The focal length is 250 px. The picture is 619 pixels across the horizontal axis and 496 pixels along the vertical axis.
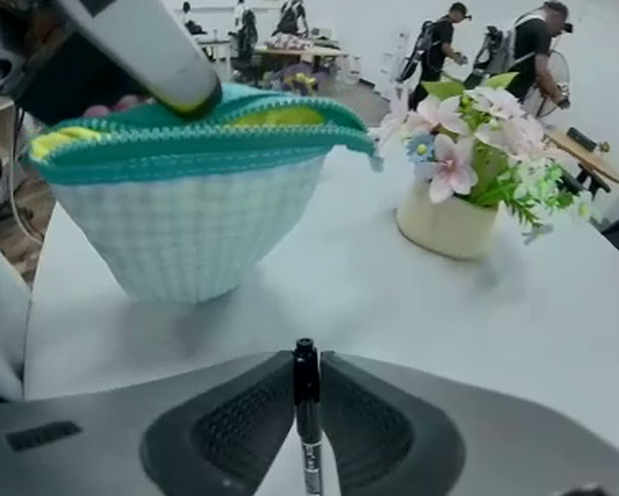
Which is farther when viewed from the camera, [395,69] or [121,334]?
[395,69]

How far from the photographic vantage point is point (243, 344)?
0.200 meters

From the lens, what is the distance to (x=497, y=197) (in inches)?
8.56

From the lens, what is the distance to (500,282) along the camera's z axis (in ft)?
0.890

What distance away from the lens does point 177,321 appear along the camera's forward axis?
0.205 meters

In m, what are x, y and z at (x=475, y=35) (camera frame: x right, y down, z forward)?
(2.179, -2.733, 2.218)

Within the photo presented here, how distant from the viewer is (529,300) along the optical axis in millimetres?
254

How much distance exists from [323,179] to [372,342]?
26.3 cm

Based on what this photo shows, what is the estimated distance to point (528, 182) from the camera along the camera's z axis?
170mm

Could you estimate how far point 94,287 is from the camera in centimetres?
21.0

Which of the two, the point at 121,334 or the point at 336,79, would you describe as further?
the point at 336,79

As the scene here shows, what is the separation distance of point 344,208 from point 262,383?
0.284m

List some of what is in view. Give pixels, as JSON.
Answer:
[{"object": "pen", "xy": [310, 452]}]

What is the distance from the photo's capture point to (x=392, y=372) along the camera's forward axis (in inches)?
3.33

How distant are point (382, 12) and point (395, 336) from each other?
17.304 ft

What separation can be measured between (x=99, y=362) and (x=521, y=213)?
1.412 feet

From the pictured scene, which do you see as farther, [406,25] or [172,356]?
[406,25]

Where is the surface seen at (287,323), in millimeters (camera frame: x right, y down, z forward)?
(-20, 68, 219)
